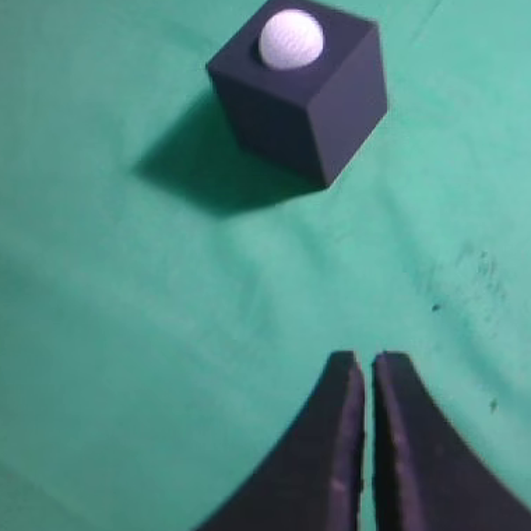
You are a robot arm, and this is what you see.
Please work out how wide the ball at pixel (292, 41) is. In millimetres, please. Roughly is fine. Number only. 39
I want to know how far the cube at pixel (303, 80) is from the camera. In millimetres, please. Roughly is fine. Number only. 416
The cube at pixel (303, 80) width, in millimetres? Roughly is fine. Number only. 116
Let me know the depth of the ball at pixel (292, 41). In millimetres, please. Roughly is fine. Number only. 416
